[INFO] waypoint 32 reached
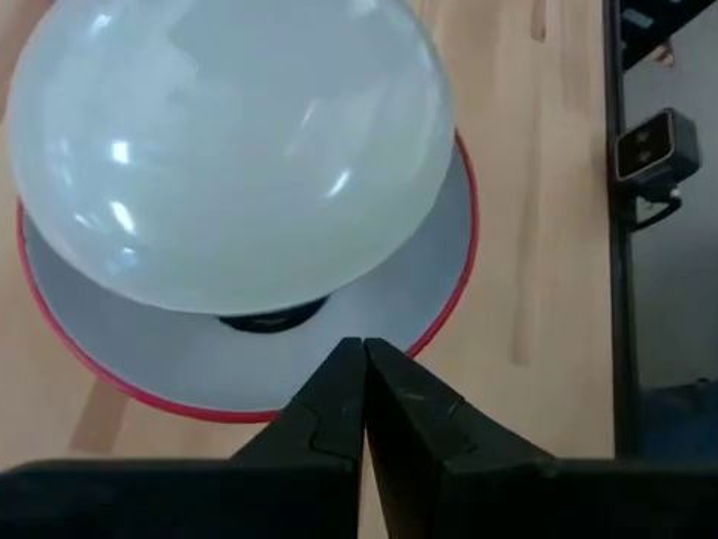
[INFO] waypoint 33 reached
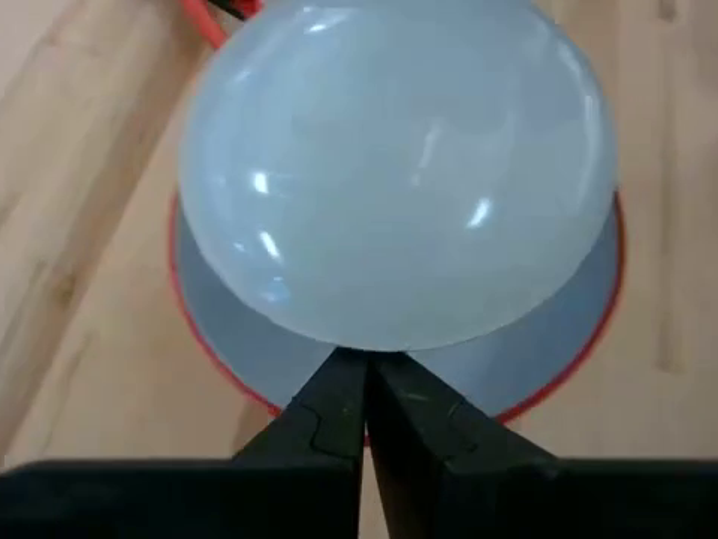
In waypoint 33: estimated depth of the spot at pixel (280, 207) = 4.1 inches
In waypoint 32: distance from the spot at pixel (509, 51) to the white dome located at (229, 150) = 14.8 inches
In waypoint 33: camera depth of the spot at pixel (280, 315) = 3.8 inches
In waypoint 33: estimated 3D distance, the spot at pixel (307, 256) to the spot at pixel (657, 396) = 10.3 inches
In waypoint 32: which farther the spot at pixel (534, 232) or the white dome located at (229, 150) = The spot at pixel (534, 232)
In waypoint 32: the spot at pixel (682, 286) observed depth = 61.0 inches
